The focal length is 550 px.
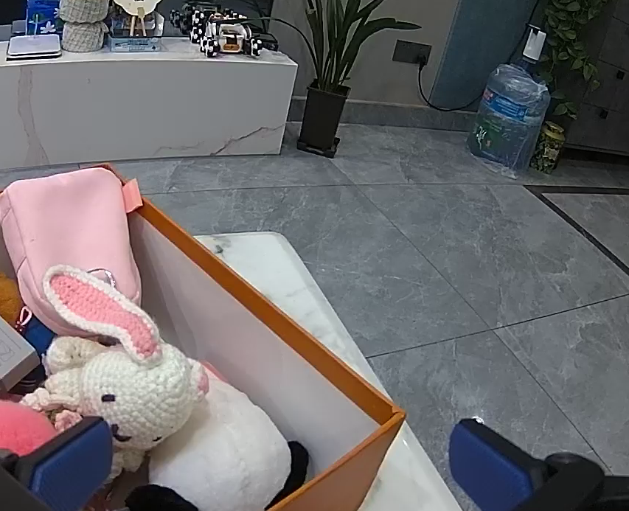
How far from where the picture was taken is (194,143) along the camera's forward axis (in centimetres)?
155.4

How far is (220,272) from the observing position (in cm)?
33.3

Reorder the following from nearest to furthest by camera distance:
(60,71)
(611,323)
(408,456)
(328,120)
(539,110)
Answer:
(408,456) < (60,71) < (611,323) < (328,120) < (539,110)

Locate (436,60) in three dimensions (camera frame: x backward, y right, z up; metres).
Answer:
(-2.091, 0.491, 0.786)

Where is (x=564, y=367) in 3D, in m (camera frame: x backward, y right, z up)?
(-1.168, 0.580, -0.250)

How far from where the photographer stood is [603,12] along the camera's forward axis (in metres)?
1.91

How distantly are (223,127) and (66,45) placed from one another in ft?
1.69

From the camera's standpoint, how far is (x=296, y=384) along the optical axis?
12.23 inches

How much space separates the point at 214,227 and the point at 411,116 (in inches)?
47.31

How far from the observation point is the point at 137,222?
0.38 metres

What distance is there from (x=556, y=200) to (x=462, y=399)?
1.25 metres

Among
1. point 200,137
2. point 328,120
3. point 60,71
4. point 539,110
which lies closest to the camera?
point 60,71

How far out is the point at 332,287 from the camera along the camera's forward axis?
3.986ft

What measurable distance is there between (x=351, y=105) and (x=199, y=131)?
72.9 cm

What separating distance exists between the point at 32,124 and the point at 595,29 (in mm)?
2106

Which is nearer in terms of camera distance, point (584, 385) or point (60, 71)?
point (584, 385)

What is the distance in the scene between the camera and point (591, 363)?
3.946 ft

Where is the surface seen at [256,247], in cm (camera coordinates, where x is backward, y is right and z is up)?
(-55.3, -5.8, 0.8)

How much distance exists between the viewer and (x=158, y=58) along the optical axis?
1371mm

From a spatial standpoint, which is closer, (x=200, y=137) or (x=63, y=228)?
(x=63, y=228)

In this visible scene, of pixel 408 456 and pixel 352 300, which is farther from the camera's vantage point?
pixel 352 300

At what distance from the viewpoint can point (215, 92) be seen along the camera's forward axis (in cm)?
149.3

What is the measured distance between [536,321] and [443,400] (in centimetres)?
43.2
